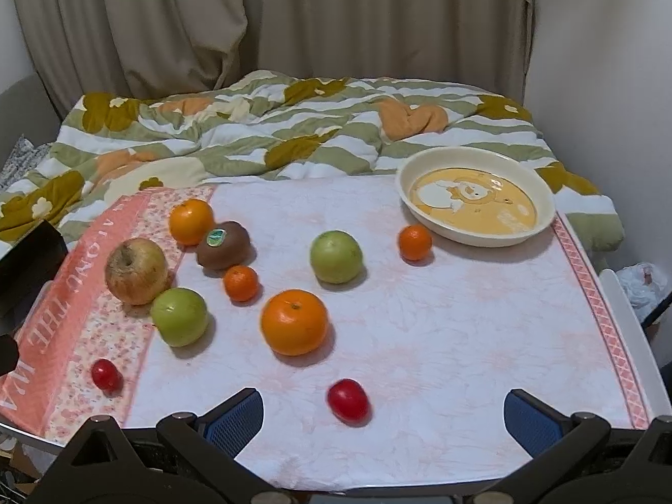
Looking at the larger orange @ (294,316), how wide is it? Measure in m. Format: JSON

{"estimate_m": 0.057}

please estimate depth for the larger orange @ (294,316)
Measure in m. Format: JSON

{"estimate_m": 0.302}

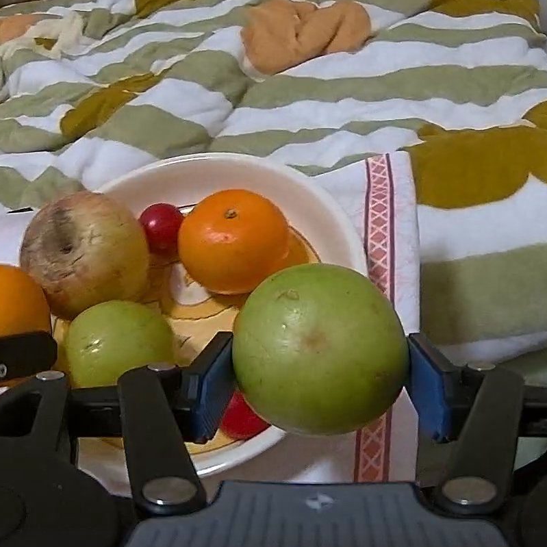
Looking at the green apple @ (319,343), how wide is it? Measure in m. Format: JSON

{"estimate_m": 0.044}

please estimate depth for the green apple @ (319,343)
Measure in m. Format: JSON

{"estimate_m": 0.116}

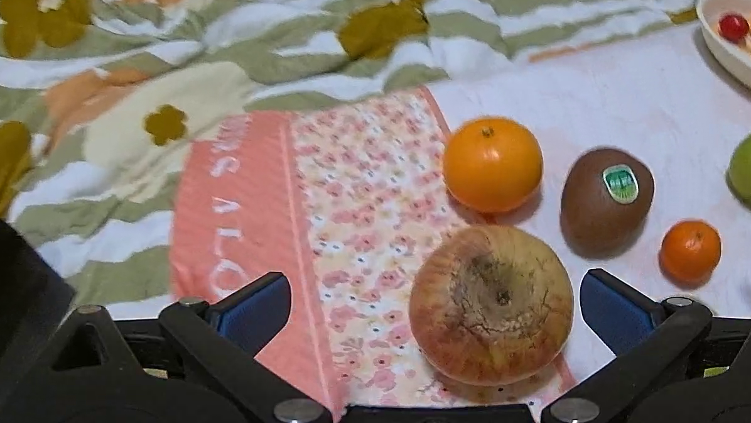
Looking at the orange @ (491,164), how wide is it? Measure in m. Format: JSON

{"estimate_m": 0.056}

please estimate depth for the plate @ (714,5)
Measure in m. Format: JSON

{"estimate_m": 0.417}

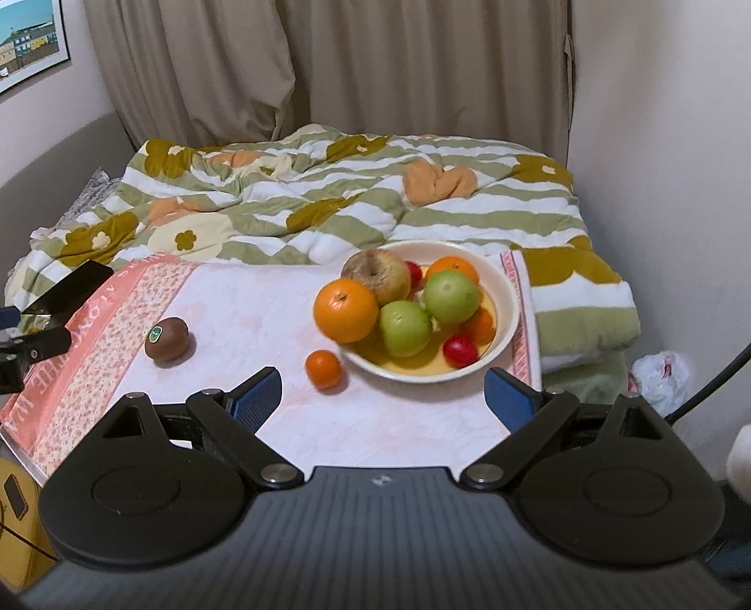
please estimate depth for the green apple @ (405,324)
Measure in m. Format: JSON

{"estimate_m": 0.316}

